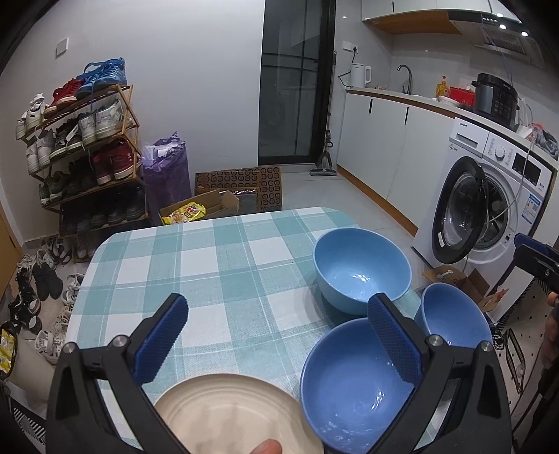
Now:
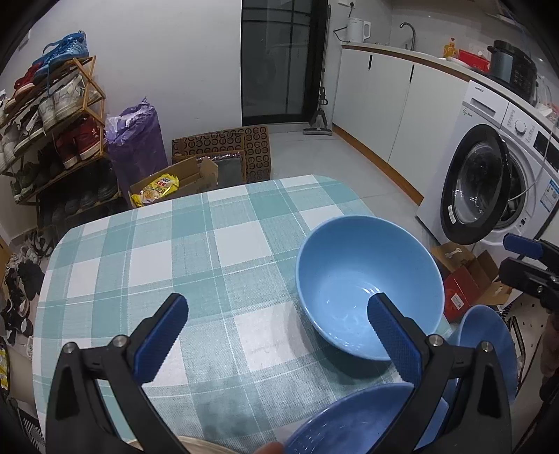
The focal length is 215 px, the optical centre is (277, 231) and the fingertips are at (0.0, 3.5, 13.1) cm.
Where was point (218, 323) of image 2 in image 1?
[255, 299]
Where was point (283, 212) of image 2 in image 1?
[298, 231]
